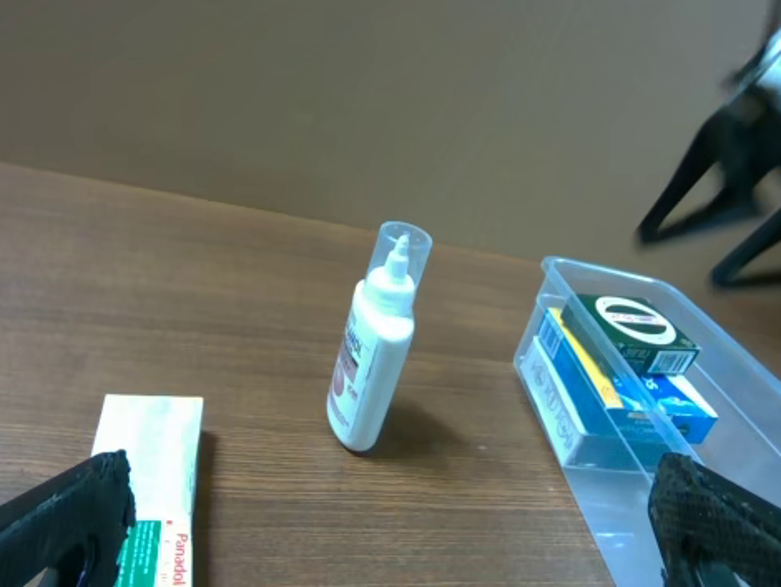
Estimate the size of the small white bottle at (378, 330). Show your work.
True size ~ 14.0 cm
Edges: (348, 448), (407, 223)
Size in the image = sqrt((407 - 348)**2 + (448 - 223)**2) = 233 px
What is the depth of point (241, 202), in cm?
58.4
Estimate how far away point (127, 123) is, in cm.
52.4
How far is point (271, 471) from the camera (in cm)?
30.3
